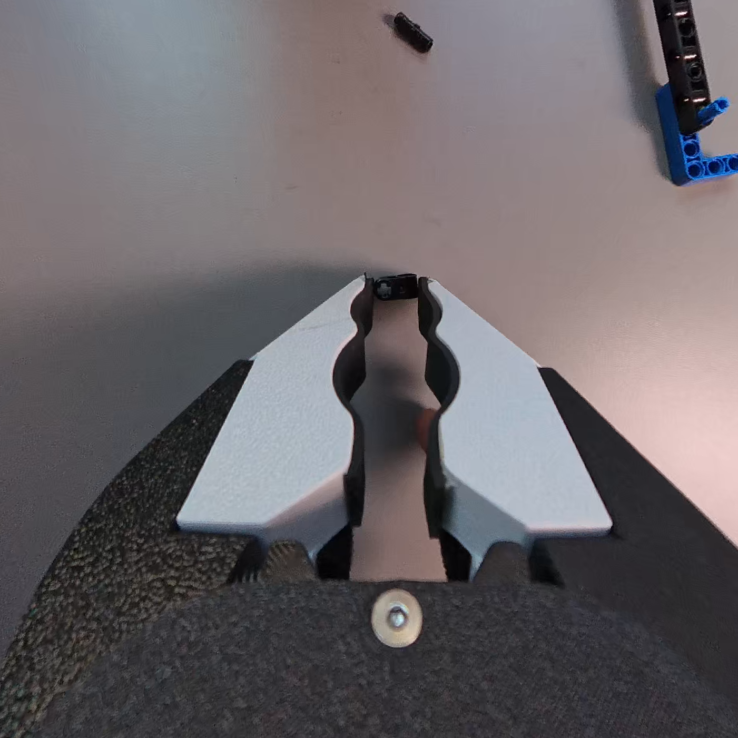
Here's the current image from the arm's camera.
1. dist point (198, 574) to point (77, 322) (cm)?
13.0cm
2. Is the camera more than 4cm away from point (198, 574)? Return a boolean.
True
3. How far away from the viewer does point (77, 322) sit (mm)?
156mm
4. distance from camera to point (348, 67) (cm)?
14.7cm
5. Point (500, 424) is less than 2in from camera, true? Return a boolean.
False
